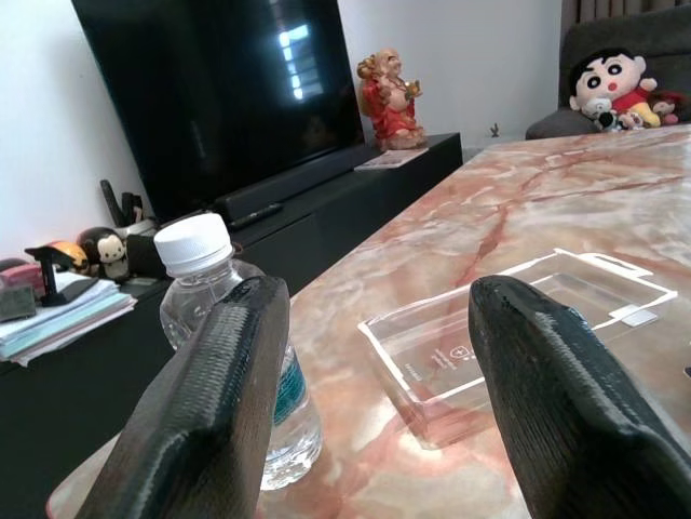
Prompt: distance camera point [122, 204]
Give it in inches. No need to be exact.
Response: 48in.

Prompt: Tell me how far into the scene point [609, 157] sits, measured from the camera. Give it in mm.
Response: 613mm.

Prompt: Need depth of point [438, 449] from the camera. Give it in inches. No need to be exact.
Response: 9in.

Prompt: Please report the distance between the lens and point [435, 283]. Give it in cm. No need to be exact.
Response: 38cm.

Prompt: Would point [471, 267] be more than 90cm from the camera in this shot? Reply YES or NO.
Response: NO.

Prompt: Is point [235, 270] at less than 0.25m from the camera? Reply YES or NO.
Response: YES.

